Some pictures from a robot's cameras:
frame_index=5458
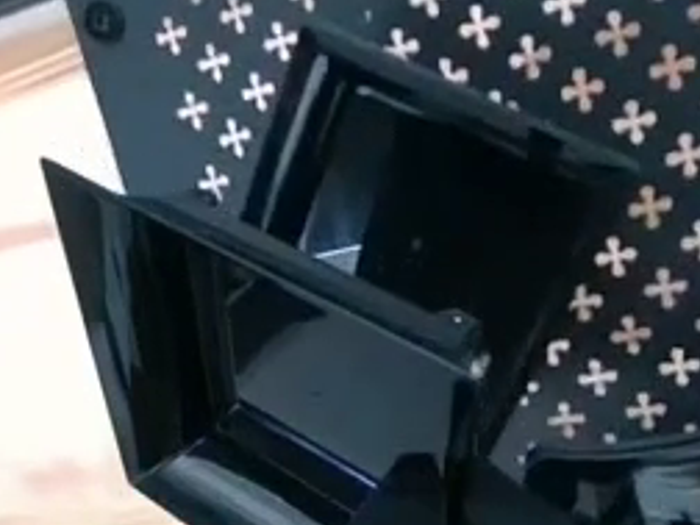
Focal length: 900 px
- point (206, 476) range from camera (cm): 13.8
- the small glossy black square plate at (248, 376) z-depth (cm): 13.6
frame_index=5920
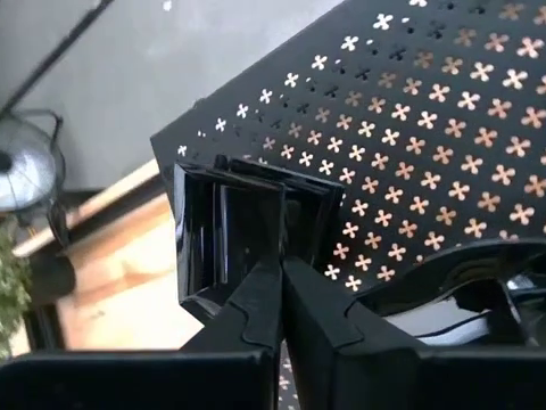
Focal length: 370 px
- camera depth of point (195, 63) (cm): 147.8
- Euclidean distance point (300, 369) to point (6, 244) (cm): 48.3
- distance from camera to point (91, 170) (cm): 184.5
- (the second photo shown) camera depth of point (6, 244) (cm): 43.0
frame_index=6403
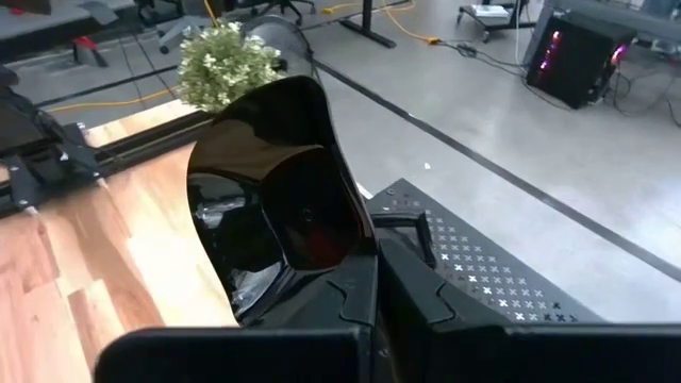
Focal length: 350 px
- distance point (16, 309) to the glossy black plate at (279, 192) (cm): 54.6
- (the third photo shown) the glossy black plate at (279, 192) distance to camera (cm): 12.7
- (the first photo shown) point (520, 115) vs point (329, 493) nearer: point (329, 493)
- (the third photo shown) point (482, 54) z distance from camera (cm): 298.6
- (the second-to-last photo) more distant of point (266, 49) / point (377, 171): point (266, 49)
